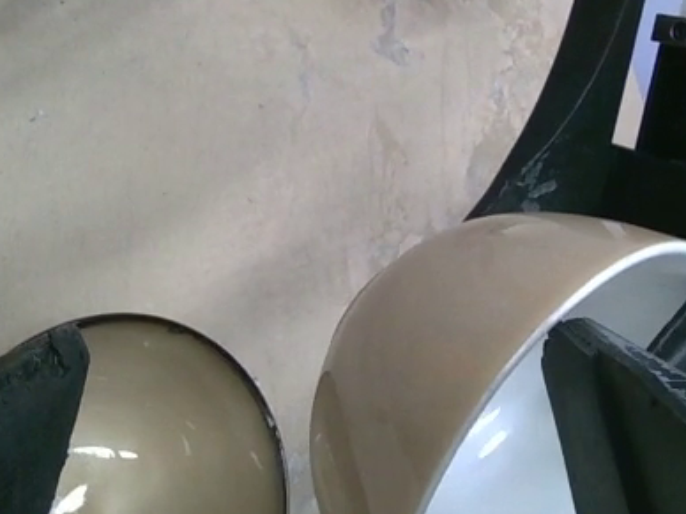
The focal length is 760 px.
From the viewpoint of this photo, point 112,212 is 325 millimeters away.
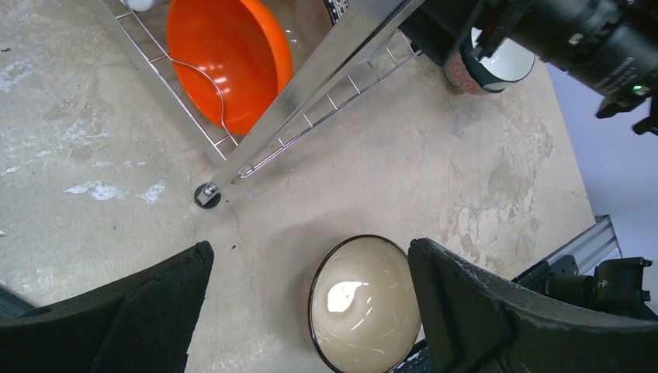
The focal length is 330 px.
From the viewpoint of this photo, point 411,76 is 488 millimeters away.
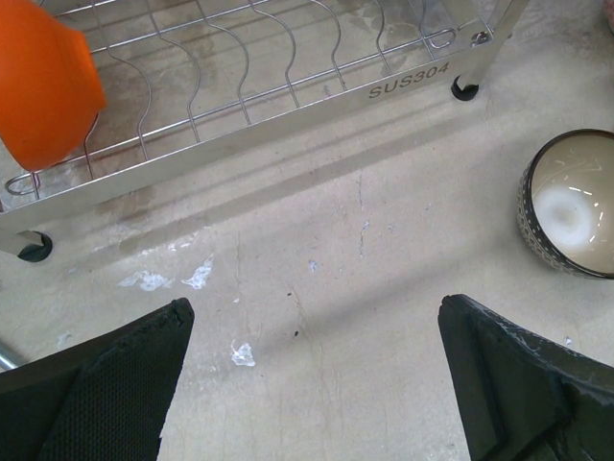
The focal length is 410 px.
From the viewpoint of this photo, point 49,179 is 350 millimeters away.
